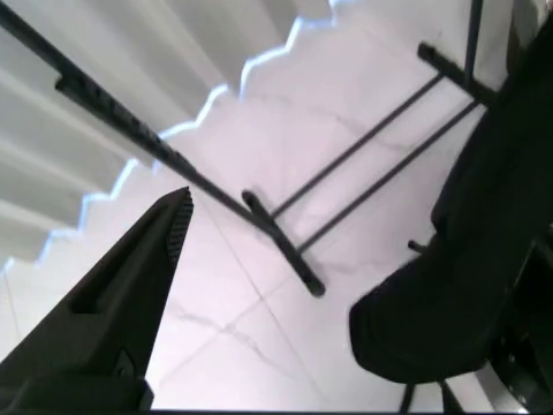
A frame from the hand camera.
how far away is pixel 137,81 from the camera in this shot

117.5 centimetres

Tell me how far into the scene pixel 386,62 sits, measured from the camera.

117.5 centimetres

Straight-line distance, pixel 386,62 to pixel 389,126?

23.4 centimetres

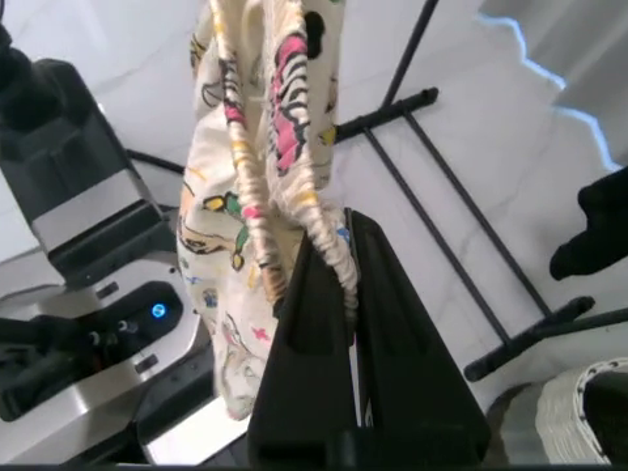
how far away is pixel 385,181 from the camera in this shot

115.0 centimetres

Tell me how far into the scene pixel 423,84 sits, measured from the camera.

128.5 centimetres

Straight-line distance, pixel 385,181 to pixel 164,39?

76.0 centimetres

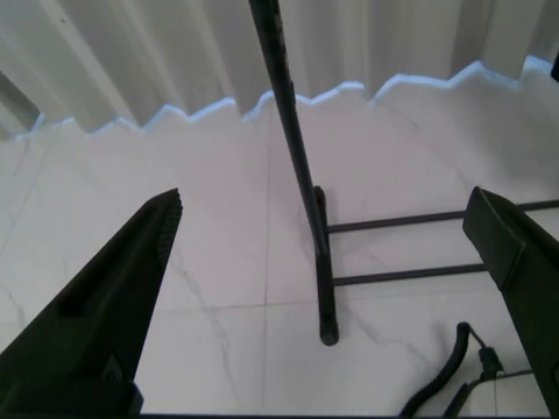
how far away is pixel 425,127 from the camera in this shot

106.6 centimetres

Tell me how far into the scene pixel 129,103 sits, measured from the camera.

121.5 centimetres

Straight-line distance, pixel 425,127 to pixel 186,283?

77.8 centimetres

